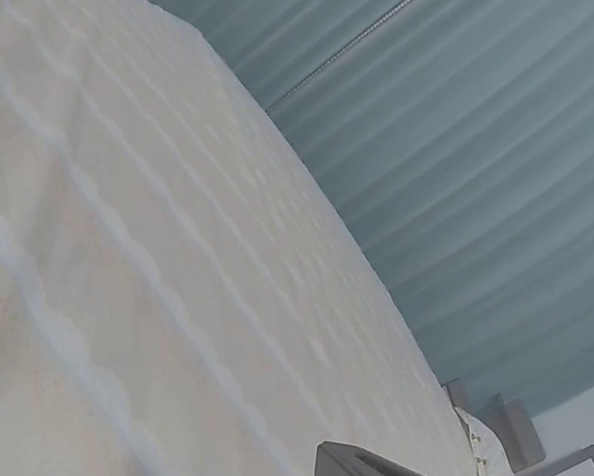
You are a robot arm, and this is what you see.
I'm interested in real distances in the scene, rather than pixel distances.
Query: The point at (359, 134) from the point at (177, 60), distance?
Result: 0.90 metres
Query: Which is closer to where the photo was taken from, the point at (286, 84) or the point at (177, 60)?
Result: the point at (177, 60)
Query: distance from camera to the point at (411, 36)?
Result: 1.29 metres
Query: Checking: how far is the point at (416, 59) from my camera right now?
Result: 1.31 metres
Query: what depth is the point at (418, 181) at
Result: 1.43 metres
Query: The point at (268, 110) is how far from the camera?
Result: 1.38 metres
